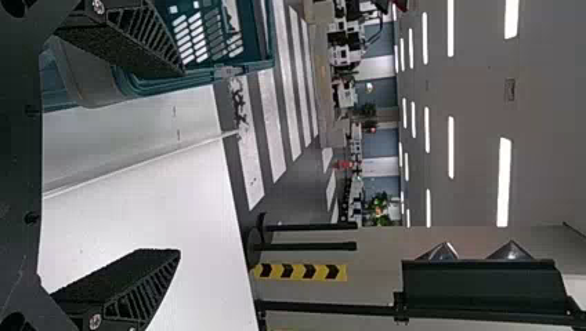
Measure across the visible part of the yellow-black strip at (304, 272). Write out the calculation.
Actual span ≈ 78.3 cm
Opposite edges: (253, 272), (346, 272)
Span in the image = 346 - 253 = 93 px
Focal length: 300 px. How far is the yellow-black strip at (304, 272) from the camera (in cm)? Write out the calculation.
Depth = focal length * actual span / span in the image = 300 * 78.3 / 93 = 252.6 cm
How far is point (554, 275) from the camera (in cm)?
141.3
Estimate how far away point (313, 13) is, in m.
5.920
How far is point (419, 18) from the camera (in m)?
8.066
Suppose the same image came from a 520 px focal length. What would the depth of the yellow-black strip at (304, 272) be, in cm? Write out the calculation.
Depth = focal length * actual span / span in the image = 520 * 78.3 / 93 = 437.8 cm
